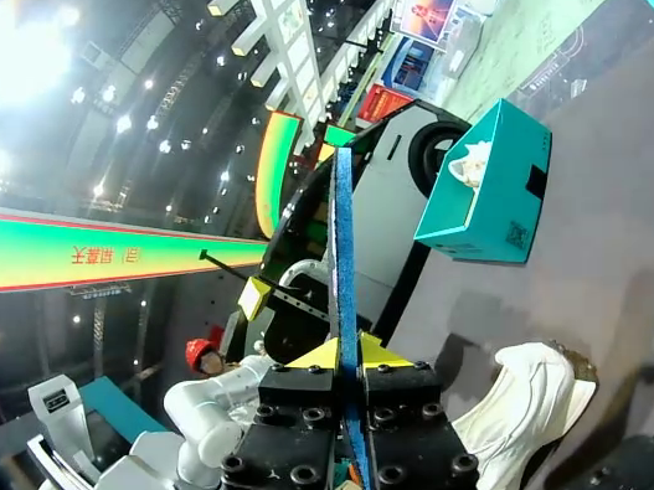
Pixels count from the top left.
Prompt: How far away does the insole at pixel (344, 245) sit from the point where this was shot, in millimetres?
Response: 105 millimetres

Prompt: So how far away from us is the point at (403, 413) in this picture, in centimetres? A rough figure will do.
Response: 7 centimetres

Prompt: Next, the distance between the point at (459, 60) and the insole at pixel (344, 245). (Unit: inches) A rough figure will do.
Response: 262 inches

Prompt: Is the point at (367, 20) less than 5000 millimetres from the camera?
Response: no

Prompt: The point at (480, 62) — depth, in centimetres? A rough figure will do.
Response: 349 centimetres

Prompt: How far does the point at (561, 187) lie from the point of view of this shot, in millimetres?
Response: 310 millimetres

